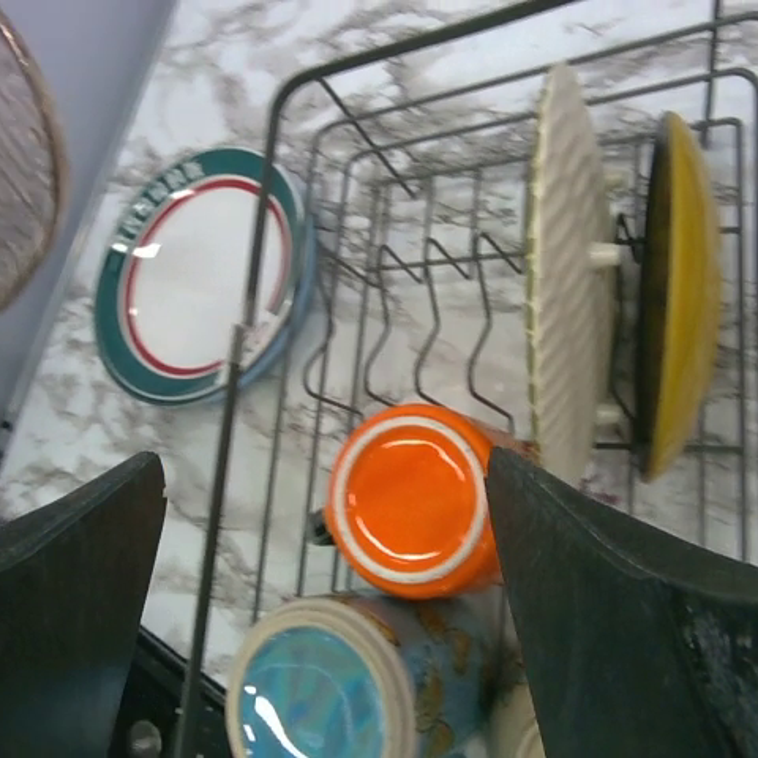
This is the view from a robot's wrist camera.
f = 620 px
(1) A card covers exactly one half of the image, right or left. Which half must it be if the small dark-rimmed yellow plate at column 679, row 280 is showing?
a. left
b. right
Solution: a. left
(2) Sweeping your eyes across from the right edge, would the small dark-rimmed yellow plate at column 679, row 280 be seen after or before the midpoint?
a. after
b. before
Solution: b. before
